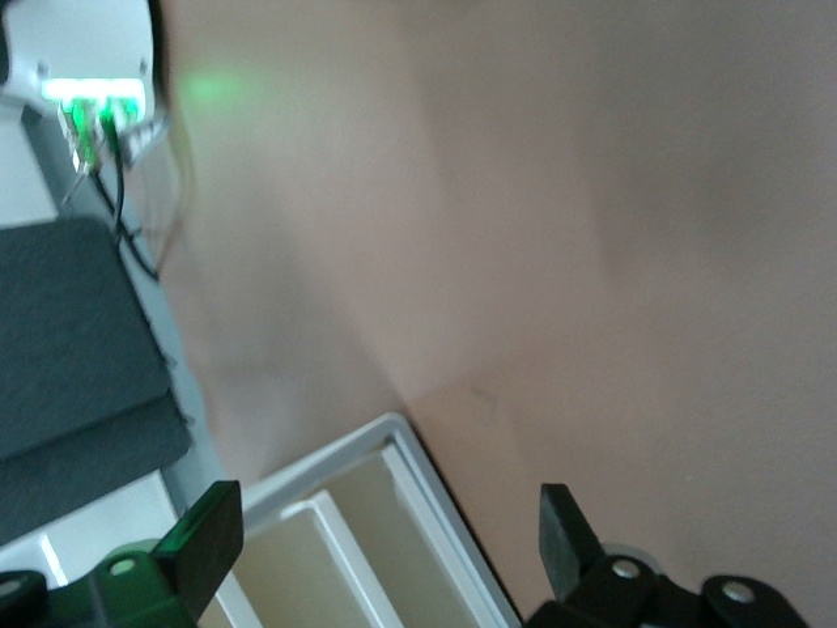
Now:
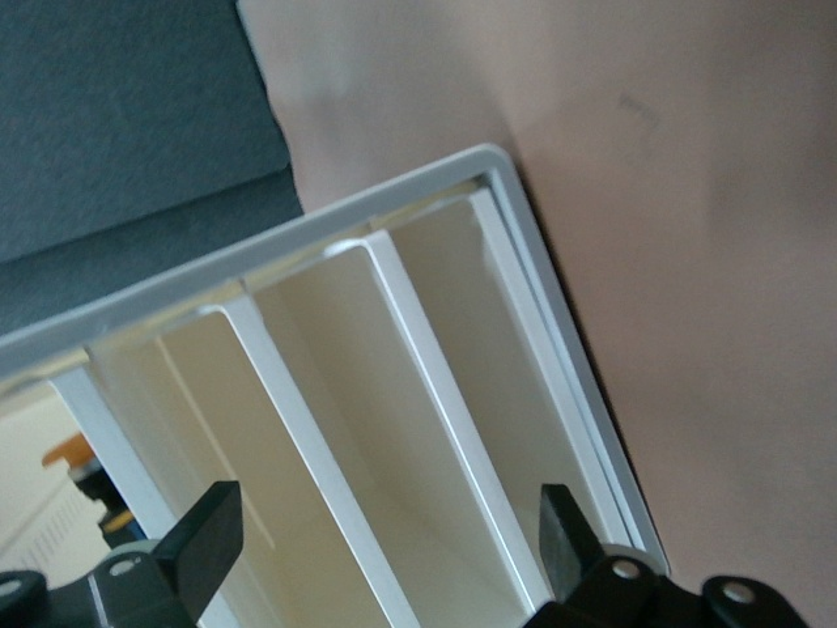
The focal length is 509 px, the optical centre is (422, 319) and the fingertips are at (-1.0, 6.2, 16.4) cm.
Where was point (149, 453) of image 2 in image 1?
out of view
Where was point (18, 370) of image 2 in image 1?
out of view
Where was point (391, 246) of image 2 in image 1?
[331, 501]
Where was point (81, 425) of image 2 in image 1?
out of view
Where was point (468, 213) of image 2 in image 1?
[381, 463]
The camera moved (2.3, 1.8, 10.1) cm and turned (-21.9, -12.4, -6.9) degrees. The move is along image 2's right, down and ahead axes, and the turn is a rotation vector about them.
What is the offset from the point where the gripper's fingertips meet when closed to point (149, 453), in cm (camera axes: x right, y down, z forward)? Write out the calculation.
Match in image 1: out of view, so can't triangulate
Depth ~ 21.4 cm
Right of the camera = (x - centre x) * depth / focal length = (149 - 422) * 21.4 / 509 = -11.5 cm
Down from the camera = (y - centre y) * depth / focal length = (453 - 319) * 21.4 / 509 = 5.6 cm
Offset = (right, down, depth) - fingertips = (-11.5, 5.6, 21.4) - (-1.0, 6.2, 16.4) = (-10.5, -0.6, 5.0) cm
Is that point where the fingertips would close? no
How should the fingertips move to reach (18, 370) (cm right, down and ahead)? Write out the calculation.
Match in image 1: out of view, so can't triangulate
Depth ~ 18.3 cm
Right of the camera ~ -14.7 cm
Down from the camera ~ 1.9 cm
Offset = (right, down, depth) - fingertips = (-14.7, 1.9, 18.3) - (-1.0, 6.2, 16.4) = (-13.7, -4.3, 1.9) cm
Is that point where the fingertips would close? no
